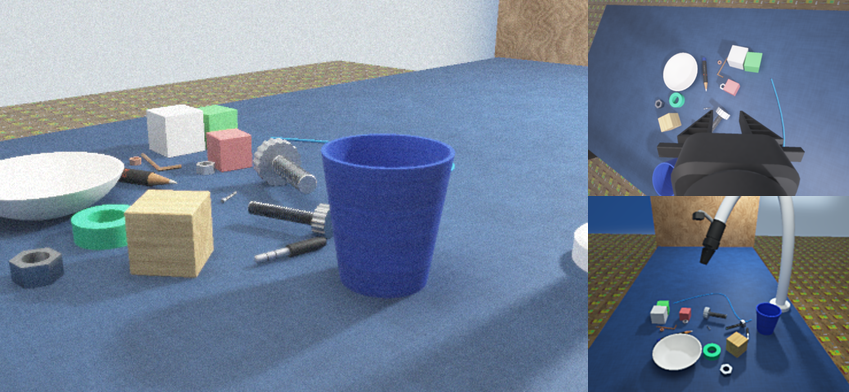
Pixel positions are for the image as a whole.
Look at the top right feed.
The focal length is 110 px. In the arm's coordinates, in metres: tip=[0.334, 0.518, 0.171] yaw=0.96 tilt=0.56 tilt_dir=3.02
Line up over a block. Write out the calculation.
Block: pixel (731, 87)
Going straight down, the gripper lands at: (740, 113)
Error right in the image ≈ -0.024 m
Error up in the image ≈ 0.082 m
Image right, in the arm's axes = (cos(yaw), sin(yaw)) = (cos(0.96), sin(0.96)) = (0.574, 0.819)
Image up, in the arm's axes = (-sin(yaw), cos(yaw)) = (-0.819, 0.574)
Move = error right · image right + error up · image up = -0.024 · (0.574, 0.819) + 0.082 · (-0.819, 0.574) = (-0.081, 0.027) m
Goal = tip + move = (0.334, 0.518) + (-0.081, 0.027) = (0.253, 0.545) m
Length of the move = √((-0.081)² + 0.027²) = 0.085 m
Lined up already (within 0.02 m)? 0.085 ≥ 0.02, so no
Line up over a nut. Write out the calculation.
Nut: pixel (721, 86)
Going straight down, the gripper lands at: (740, 113)
Error right in the image ≈ -0.067 m
Error up in the image ≈ 0.097 m
Image right, in the arm's axes = (cos(yaw), sin(yaw)) = (cos(0.96), sin(0.96)) = (0.574, 0.819)
Image up, in the arm's axes = (-sin(yaw), cos(yaw)) = (-0.819, 0.574)
Move = error right · image right + error up · image up = -0.067 · (0.574, 0.819) + 0.097 · (-0.819, 0.574) = (-0.118, 0.001) m
Goal = tip + move = (0.334, 0.518) + (-0.118, 0.001) = (0.216, 0.519) m
Length of the move = √((-0.118)² + 0.001²) = 0.118 m
Lined up already (within 0.02 m)? 0.118 ≥ 0.02, so no
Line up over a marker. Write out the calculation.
Marker: pixel (704, 72)
Going straight down, the gripper lands at: (740, 113)
Error right in the image ≈ -0.131 m
Error up in the image ≈ 0.149 m
Image right, in the arm's axes = (cos(yaw), sin(yaw)) = (cos(0.96), sin(0.96)) = (0.574, 0.819)
Image up, in the arm's axes = (-sin(yaw), cos(yaw)) = (-0.819, 0.574)
Move = error right · image right + error up · image up = -0.131 · (0.574, 0.819) + 0.149 · (-0.819, 0.574) = (-0.197, -0.022) m
Goal = tip + move = (0.334, 0.518) + (-0.197, -0.022) = (0.137, 0.496) m
Length of the move = √((-0.197)² + (-0.022)²) = 0.198 m
Lined up already (within 0.02 m)? 0.198 ≥ 0.02, so no
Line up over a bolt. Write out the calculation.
Bolt: pixel (719, 118)
Going straight down, the gripper lands at: (740, 113)
Error right in the image ≈ -0.063 m
Error up in the image ≈ -0.016 m
Image right, in the arm's axes = (cos(yaw), sin(yaw)) = (cos(0.96), sin(0.96)) = (0.574, 0.819)
Image up, in the arm's axes = (-sin(yaw), cos(yaw)) = (-0.819, 0.574)
Move = error right · image right + error up · image up = -0.063 · (0.574, 0.819) + (-0.016) · (-0.819, 0.574) = (-0.023, -0.061) m
Goal = tip + move = (0.334, 0.518) + (-0.023, -0.061) = (0.311, 0.457) m
Length of the move = √((-0.023)² + (-0.061)²) = 0.065 m
Lined up already (within 0.02 m)? 0.065 ≥ 0.02, so no
